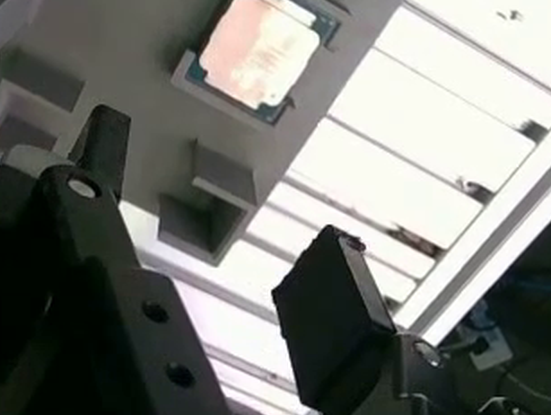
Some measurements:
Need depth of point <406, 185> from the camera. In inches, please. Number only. 14.9
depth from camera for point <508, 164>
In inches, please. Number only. 14.9
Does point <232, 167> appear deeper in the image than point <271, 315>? Nope.
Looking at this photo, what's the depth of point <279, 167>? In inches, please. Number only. 14.2
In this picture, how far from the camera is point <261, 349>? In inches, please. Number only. 16.5
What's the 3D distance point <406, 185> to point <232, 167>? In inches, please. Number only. 3.7
